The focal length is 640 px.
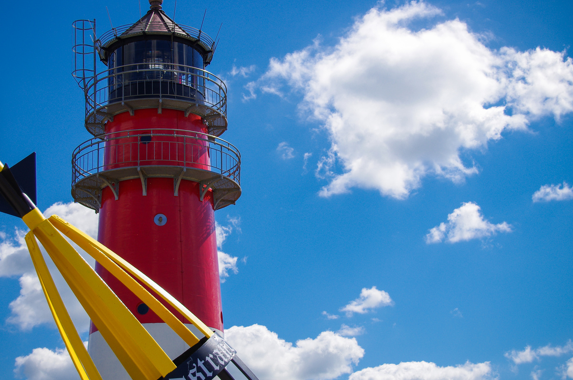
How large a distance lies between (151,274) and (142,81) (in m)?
6.57

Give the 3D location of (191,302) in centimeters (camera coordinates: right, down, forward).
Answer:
(-285, 335, 1916)

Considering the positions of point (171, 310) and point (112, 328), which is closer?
point (112, 328)

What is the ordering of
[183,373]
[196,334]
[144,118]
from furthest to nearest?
[144,118] > [196,334] > [183,373]

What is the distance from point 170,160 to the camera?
20176 millimetres

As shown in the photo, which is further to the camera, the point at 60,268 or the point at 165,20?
the point at 165,20

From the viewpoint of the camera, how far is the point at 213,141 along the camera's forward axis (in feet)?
69.1

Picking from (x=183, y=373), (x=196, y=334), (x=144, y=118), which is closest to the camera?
(x=183, y=373)

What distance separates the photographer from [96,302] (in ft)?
34.8

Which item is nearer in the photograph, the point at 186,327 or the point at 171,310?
the point at 186,327

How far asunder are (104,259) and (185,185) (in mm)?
9461

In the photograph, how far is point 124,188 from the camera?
20.3 metres

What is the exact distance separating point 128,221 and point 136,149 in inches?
93.0

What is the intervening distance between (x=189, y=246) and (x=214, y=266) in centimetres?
123

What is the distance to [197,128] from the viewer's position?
71.0 ft

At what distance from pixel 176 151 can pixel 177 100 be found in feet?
6.09

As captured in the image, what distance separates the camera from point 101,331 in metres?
10.8

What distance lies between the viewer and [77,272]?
10.6 meters

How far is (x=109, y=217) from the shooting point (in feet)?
66.4

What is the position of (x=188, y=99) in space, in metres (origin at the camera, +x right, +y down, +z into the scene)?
(-3.24, -3.00, 21.31)

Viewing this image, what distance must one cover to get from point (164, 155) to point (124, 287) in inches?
172

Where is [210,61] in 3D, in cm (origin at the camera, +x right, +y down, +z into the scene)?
(-277, -465, 2329)

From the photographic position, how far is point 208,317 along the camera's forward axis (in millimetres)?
19461
